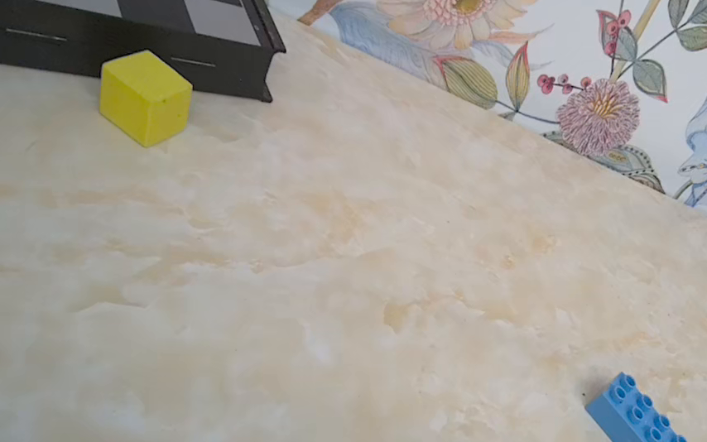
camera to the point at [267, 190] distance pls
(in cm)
roughly 35.9 cm
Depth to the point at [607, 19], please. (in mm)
roughly 501 mm
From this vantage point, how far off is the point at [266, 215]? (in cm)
roughly 34.4 cm
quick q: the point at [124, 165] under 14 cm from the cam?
no
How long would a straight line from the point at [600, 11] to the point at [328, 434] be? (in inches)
roughly 16.9 in
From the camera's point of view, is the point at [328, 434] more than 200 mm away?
yes
